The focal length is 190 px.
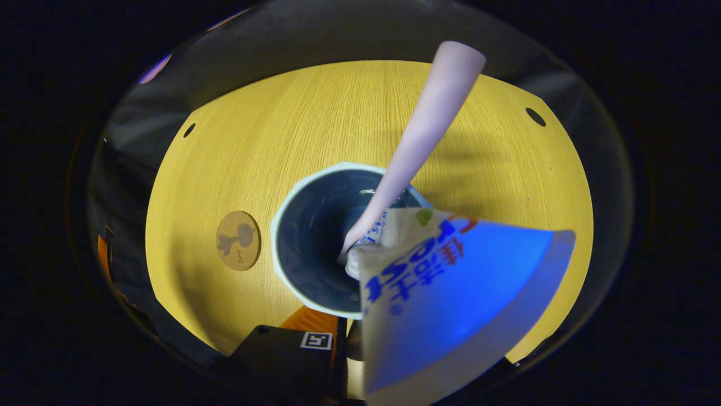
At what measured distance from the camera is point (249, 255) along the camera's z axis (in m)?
0.180

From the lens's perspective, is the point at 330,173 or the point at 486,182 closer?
the point at 330,173

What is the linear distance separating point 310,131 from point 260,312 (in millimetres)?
273

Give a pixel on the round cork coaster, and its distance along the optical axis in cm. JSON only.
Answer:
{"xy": [238, 241], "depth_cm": 18.6}

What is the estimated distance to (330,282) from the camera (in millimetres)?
98

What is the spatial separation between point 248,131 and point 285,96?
10.1 cm

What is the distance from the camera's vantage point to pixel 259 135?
22.8 cm

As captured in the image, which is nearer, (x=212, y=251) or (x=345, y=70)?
(x=212, y=251)

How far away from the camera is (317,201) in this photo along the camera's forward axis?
0.102m

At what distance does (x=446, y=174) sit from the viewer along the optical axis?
17.7 centimetres

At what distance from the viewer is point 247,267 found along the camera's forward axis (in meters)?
0.177

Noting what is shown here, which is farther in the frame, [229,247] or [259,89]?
[259,89]

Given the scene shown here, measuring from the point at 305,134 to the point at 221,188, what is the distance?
15.7 cm

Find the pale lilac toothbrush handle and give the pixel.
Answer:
(419,135)

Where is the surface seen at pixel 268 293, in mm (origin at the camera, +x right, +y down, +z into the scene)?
(-106, 112, 169)

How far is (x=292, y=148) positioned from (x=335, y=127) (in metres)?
0.064

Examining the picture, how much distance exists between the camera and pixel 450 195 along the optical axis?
17.1cm

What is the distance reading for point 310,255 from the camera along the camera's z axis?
104 mm

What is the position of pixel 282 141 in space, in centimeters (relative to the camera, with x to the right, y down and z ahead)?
(-10.7, -10.3, 21.7)
